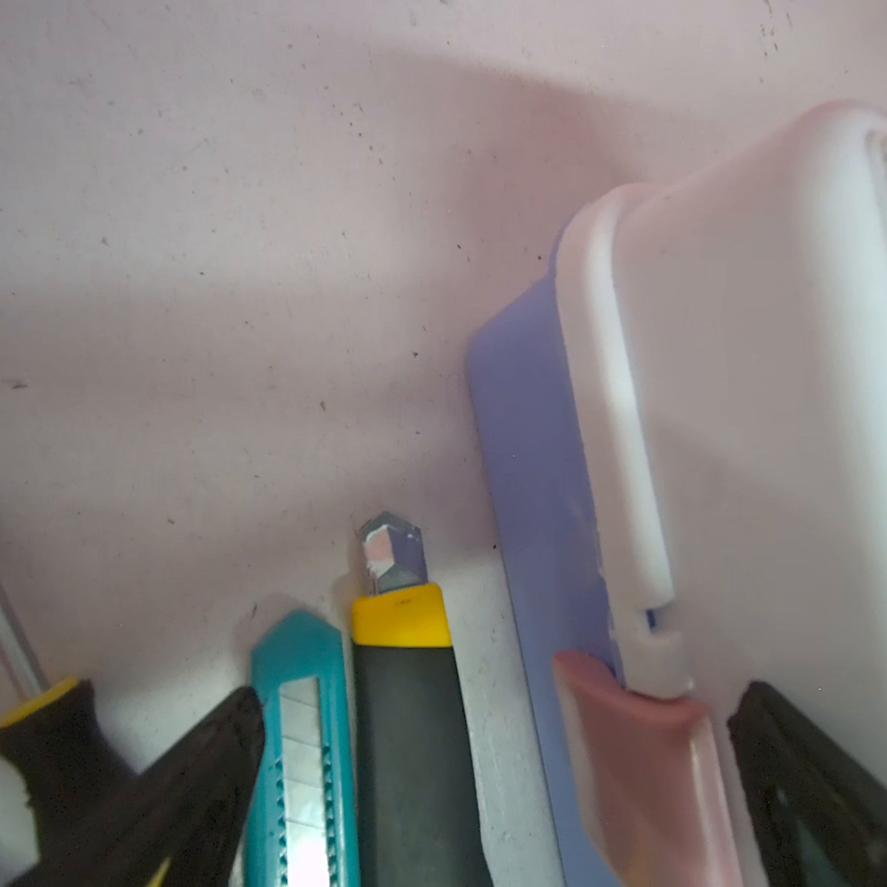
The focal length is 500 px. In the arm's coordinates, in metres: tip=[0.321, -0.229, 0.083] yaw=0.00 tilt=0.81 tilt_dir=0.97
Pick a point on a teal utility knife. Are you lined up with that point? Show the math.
Teal utility knife: at (301, 836)
Where the gripper would land if lowered vertically: (388, 656)
Gap right in the picture ≈ -0.020 m
Gap up in the picture ≈ -0.042 m
Picture right, in the arm's axes = (cos(yaw), sin(yaw)) = (cos(0.00), sin(0.00)) = (1.000, 0.000)
Picture up, in the arm's axes = (-sin(yaw), cos(yaw)) = (0.000, 1.000)
Move = gap right * picture right + gap up * picture up = -0.020 * (1.000, 0.000) + (-0.042) * (0.000, 1.000) = (-0.020, -0.042) m
Target = tip + move = (0.321, -0.229) + (-0.020, -0.042) = (0.301, -0.271) m
Distance to move = sqrt((-0.020)^2 + (-0.042)^2) = 0.047 m
Lined up (within 0.02 m)? 0.047 >= 0.02, so no
